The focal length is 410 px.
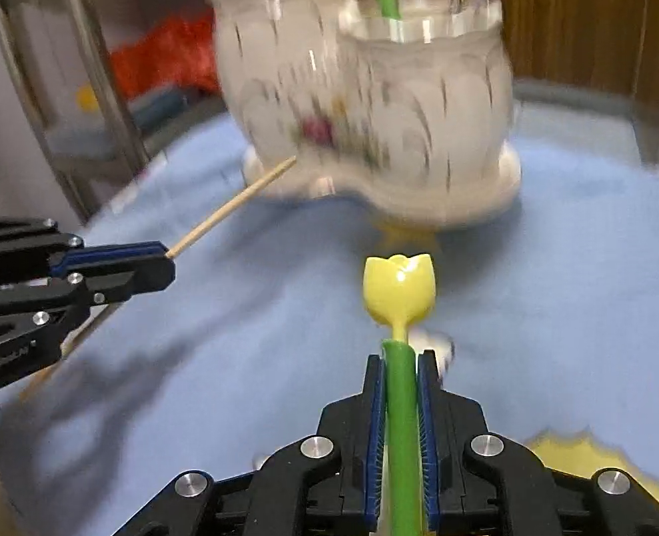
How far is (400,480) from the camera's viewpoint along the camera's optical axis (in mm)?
100

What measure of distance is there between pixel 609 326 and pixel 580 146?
1245 millimetres

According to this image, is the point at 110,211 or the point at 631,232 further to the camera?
the point at 110,211

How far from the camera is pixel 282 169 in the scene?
9.33 inches

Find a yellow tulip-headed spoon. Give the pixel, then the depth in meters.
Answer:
(400, 287), 0.135 meters

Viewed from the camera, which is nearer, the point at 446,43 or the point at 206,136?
the point at 446,43

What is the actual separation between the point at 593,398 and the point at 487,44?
0.161 meters

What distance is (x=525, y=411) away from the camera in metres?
0.142

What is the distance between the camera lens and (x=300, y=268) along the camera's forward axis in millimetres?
226

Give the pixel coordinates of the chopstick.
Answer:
[230, 207]

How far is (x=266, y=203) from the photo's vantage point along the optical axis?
0.900 ft

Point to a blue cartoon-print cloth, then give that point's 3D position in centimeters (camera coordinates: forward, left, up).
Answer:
(570, 293), at (17.5, -11.6, -1.3)

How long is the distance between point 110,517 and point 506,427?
17.9 cm

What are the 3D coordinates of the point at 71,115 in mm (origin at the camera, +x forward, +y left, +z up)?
(645, 517, 286)

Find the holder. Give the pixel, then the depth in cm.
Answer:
(403, 121), 17.2 cm

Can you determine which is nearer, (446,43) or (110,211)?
(446,43)

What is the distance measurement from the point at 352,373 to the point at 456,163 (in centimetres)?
10.9

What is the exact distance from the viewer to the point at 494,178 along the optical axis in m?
0.206

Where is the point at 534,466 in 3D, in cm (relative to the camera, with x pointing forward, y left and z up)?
(6.5, -3.8, -3.9)

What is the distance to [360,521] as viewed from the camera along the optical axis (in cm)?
6.6

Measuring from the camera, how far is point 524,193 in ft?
0.750
